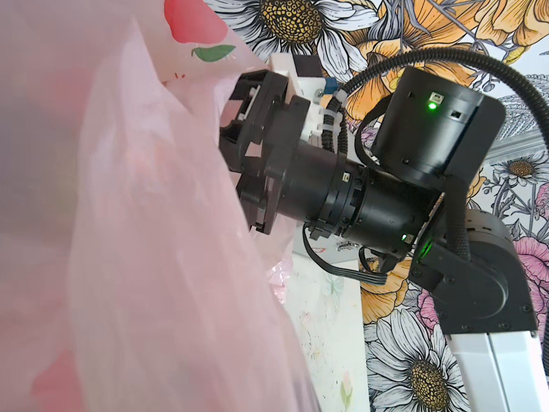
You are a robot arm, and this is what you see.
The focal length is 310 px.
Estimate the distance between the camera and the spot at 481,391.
21.6 cm
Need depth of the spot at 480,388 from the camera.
21.6 cm
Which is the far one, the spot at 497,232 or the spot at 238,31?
the spot at 238,31
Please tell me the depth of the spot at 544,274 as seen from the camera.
65.0 cm
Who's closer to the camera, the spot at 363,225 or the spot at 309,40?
the spot at 363,225
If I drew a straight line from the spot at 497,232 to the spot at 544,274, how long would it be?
64.6 cm
